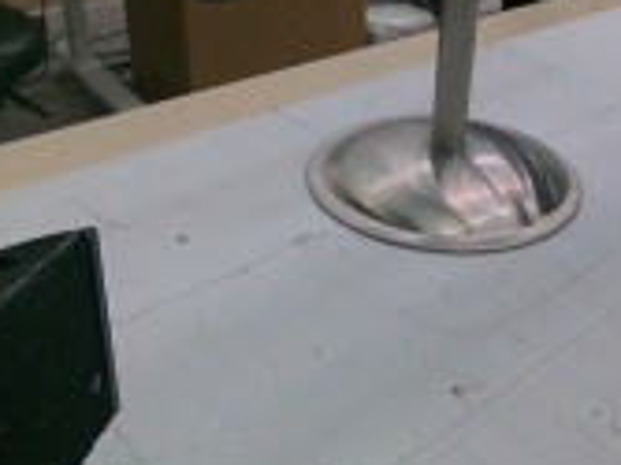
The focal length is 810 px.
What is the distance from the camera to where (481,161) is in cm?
43.6

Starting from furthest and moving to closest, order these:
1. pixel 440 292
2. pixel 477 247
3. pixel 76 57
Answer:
pixel 76 57
pixel 477 247
pixel 440 292

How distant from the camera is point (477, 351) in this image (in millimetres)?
318

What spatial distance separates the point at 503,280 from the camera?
35.8cm

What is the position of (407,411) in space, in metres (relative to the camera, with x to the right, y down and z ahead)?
(0.036, 0.065, 0.291)

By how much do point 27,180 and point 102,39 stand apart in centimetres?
187.9

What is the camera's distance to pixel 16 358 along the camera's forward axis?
0.253 ft

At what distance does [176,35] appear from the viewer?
1705mm

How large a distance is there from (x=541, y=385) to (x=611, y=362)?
0.034 meters

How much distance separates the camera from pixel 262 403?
297 millimetres

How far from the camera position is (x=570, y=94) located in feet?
1.769

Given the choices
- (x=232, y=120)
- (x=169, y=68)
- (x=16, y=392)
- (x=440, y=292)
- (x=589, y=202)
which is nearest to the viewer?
(x=16, y=392)

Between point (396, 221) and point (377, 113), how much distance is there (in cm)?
13.7

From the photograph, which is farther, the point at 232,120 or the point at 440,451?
the point at 232,120

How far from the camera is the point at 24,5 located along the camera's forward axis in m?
2.108

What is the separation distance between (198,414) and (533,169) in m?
0.234

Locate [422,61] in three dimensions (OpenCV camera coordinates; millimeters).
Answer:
(84, -127, 591)

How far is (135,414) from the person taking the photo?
294mm

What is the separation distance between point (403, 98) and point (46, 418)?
0.470 metres

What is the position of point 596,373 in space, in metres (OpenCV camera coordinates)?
(0.112, 0.055, 0.305)

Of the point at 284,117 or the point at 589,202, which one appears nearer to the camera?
the point at 589,202

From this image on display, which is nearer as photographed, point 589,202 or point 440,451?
point 440,451

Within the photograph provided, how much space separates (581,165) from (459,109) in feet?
0.293
